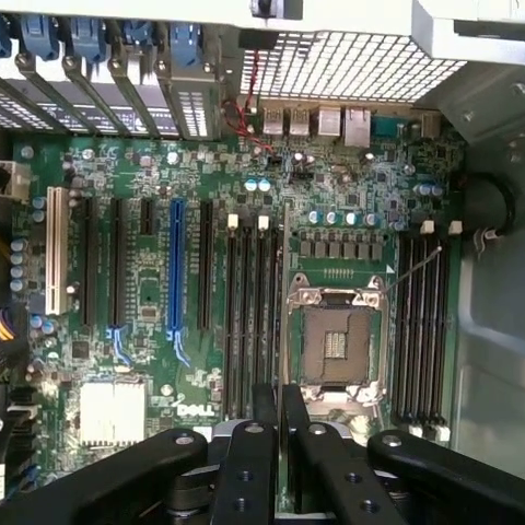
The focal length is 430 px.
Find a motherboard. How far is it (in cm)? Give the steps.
Pixel: (186, 273)
Opposite edges: (23, 309), (456, 285)
Apparent size = √((456 - 23)² + (309 - 285)²) = 434 px
Real size ≈ 30.9 cm
Depth = focal length · real size / apparent size = 430 · 30.9 / 434 = 30.6 cm
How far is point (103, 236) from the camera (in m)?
0.302
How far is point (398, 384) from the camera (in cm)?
31.4
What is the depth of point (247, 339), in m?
0.308
